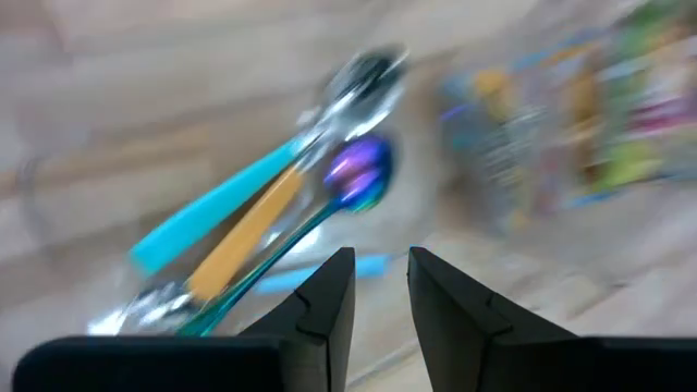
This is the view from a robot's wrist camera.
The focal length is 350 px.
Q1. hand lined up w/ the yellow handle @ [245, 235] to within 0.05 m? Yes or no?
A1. No

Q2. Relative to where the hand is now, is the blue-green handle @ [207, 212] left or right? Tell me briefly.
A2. left

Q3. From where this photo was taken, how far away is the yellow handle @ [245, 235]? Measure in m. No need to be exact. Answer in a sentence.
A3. It's 0.21 m away.

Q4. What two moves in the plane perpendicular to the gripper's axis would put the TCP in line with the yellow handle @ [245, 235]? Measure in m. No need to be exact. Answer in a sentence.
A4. It's 0.07 m left and 0.04 m down.

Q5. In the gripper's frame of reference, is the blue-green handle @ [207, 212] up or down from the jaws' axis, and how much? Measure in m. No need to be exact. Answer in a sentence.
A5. Shift 0.02 m down.

